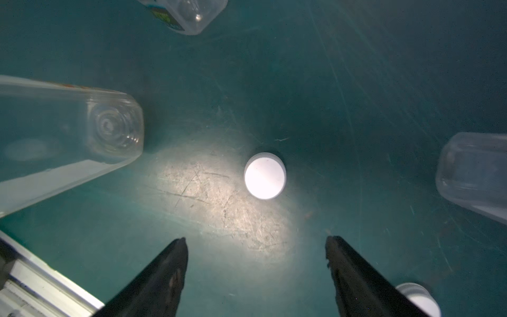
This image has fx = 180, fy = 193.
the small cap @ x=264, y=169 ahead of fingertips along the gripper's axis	3.1 inches
